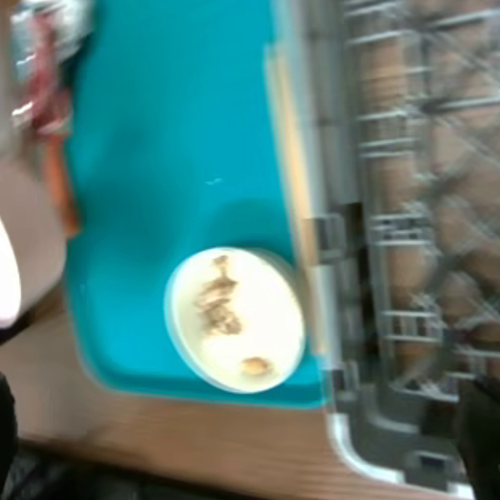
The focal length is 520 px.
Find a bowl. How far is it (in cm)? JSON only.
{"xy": [264, 301], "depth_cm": 43.8}
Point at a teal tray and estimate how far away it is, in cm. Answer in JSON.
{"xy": [171, 150], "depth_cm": 47.7}
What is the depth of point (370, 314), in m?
0.373
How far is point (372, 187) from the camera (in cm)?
37.5
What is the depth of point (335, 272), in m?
0.317
